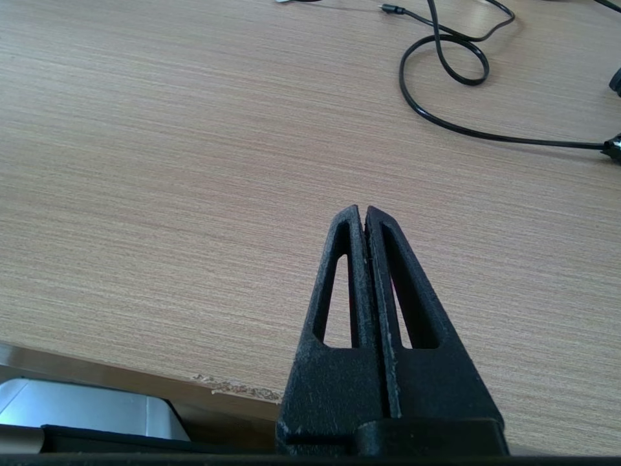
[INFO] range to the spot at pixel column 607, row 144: 0.286 m
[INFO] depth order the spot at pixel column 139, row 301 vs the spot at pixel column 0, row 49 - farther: the spot at pixel column 0, row 49
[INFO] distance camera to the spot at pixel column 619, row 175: 0.287 m
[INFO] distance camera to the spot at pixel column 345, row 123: 0.300 m
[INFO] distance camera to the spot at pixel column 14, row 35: 0.334 m
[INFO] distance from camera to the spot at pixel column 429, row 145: 0.293 m
